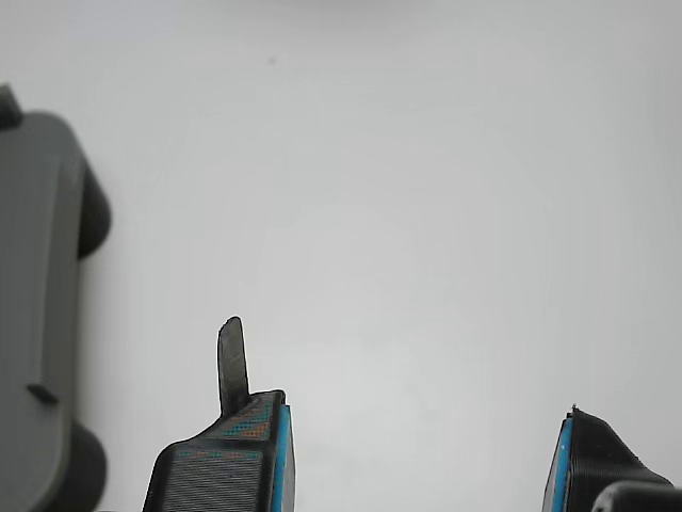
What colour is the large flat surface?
White or light grey
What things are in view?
Two gripper fingers, a grey plastic object, a pale surface
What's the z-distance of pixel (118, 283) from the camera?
30.8 cm
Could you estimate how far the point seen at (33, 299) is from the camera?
24.0 cm
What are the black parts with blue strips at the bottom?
They are the fingers of the gripper.
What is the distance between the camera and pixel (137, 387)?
28.7 cm
